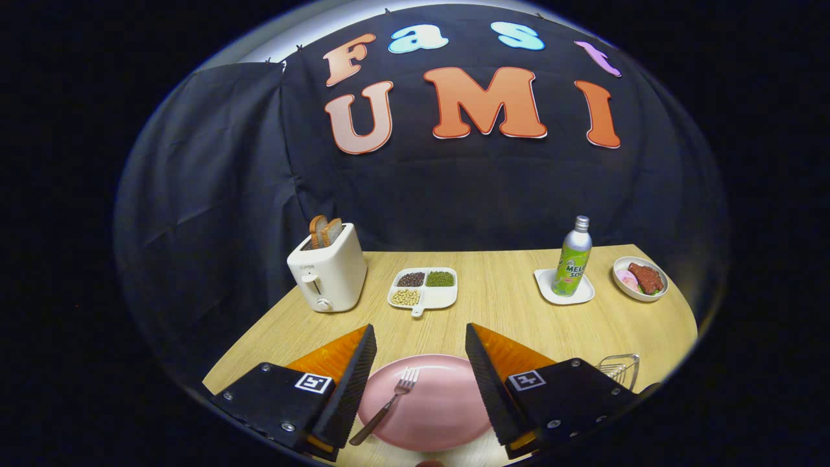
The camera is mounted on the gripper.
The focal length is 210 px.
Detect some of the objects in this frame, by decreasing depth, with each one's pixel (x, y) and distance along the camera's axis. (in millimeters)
1. orange letter: [345, 138], 669 mm
2. orange letter: [446, 109], 531 mm
3. bread slice: [320, 222], 452 mm
4. white divided plate: [430, 298], 449 mm
5. bread slice: [329, 233], 429 mm
6. white toaster: [331, 278], 390 mm
7. white divided plate: [585, 291], 366 mm
8. green bottle: [577, 245], 323 mm
9. fork: [408, 378], 257 mm

